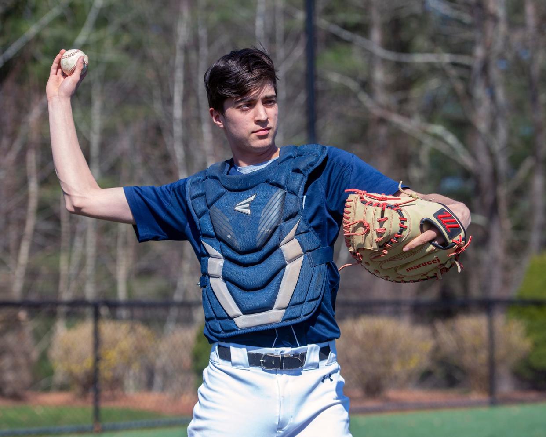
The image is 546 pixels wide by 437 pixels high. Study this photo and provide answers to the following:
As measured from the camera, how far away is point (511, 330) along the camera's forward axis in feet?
37.6

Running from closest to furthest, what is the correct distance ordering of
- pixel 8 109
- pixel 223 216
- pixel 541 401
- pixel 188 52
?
pixel 223 216 → pixel 541 401 → pixel 8 109 → pixel 188 52

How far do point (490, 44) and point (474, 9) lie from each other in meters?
0.93

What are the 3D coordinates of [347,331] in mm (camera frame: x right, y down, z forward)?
(1181, 1794, 11016)

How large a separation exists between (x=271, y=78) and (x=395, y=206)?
2.21 ft

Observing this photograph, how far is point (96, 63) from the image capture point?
1574cm

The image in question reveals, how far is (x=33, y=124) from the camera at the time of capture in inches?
542

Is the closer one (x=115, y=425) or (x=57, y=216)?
(x=115, y=425)

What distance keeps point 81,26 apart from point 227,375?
47.6ft

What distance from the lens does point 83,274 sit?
15.7 m

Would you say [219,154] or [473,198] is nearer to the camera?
[219,154]

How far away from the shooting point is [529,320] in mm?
11648

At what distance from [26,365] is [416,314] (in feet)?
33.7

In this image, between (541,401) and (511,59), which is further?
(511,59)

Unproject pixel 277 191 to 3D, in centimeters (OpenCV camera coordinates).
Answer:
(1, -9, 245)

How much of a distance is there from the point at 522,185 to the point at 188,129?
1485cm

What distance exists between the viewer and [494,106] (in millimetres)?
16734

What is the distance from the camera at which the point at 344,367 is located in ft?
36.2

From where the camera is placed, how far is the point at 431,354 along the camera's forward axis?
1249cm

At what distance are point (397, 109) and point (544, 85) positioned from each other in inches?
188

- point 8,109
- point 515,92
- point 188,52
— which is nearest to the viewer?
point 8,109

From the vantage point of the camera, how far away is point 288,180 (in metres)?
2.46

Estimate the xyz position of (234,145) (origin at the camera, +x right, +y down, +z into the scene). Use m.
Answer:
(-0.14, -0.27, 2.60)
